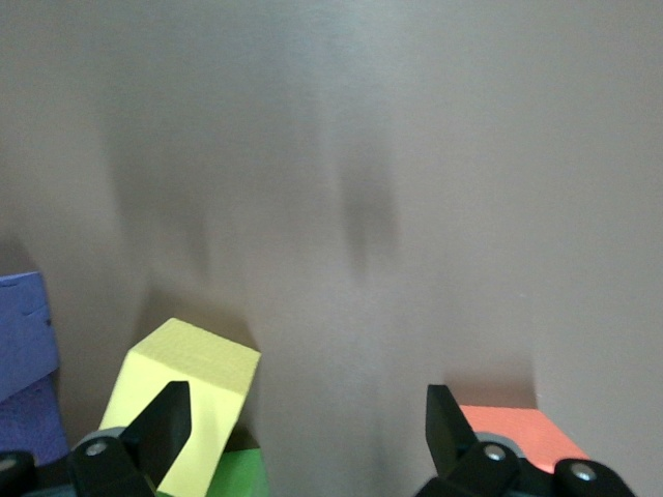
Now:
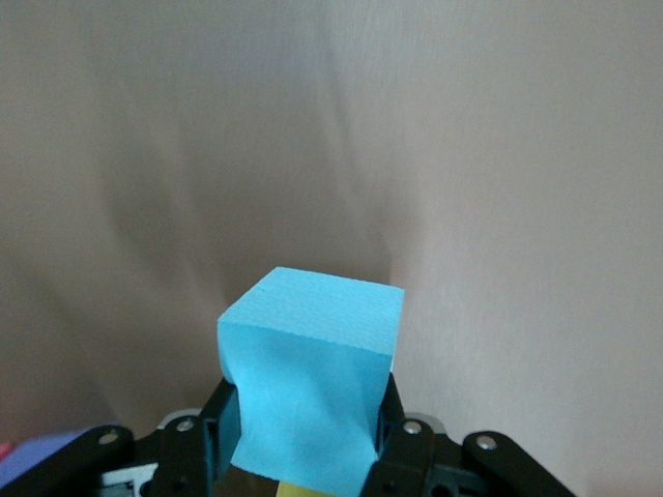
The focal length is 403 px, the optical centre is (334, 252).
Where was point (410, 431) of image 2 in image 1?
on the gripper
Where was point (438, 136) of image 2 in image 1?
[338, 48]
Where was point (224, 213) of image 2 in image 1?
[163, 88]
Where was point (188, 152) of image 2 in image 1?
[139, 34]
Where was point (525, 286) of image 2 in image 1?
[398, 174]
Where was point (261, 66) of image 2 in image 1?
out of view
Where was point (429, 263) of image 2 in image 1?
[325, 148]
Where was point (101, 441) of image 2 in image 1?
on the gripper
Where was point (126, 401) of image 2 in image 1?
[51, 250]
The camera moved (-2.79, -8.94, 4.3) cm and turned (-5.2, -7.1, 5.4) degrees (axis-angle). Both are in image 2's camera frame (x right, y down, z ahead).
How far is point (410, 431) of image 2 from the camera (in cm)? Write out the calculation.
Match in image 1: it moves with the camera, so can't triangulate
Estimated depth ≈ 11.4 cm
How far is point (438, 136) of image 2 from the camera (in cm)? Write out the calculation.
Match in image 1: (338, 48)
Lens distortion: small
Without the rotation = (338, 48) rotated by (5.2, 7.1, -5.4) degrees = (368, -4)
Parallax in y = -4 − 136 = -140 px
Pixels from centre = -4 − 252 = -256 px
Depth = (focal length × move down − pixels from centre × move ahead) ÷ parallax = (403 × (-8.94) − (-256) × 4.3) ÷ (-140) = (-3602.82 − (-1100.8)) ÷ (-140) = -2502.02 ÷ (-140) = 17.9 cm
